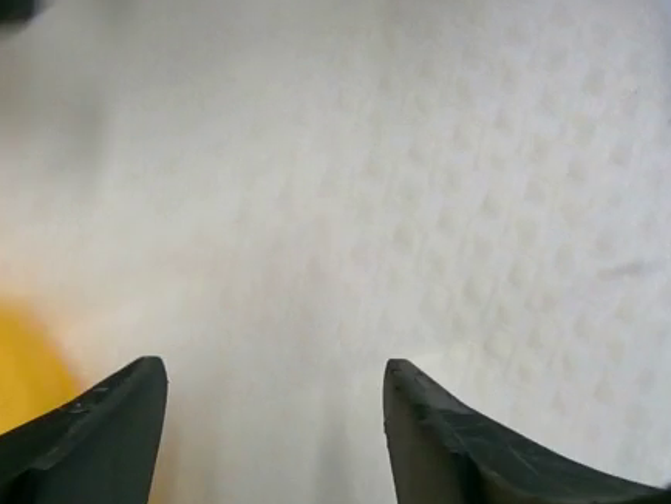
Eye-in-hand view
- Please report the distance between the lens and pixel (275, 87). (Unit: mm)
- 227 mm
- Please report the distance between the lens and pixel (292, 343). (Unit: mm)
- 227 mm
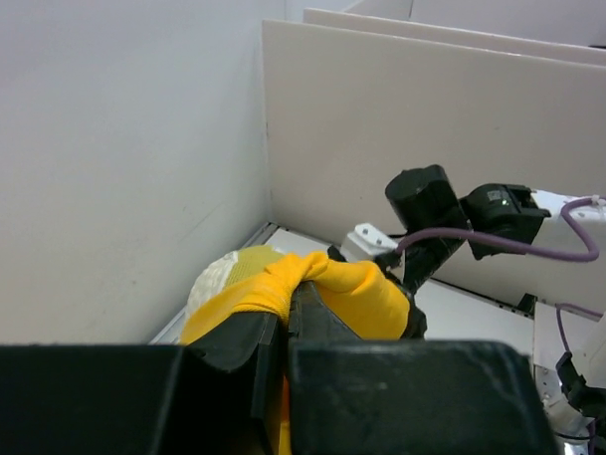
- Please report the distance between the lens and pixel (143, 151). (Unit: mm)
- 687 mm
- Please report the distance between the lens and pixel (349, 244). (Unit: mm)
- 400 mm
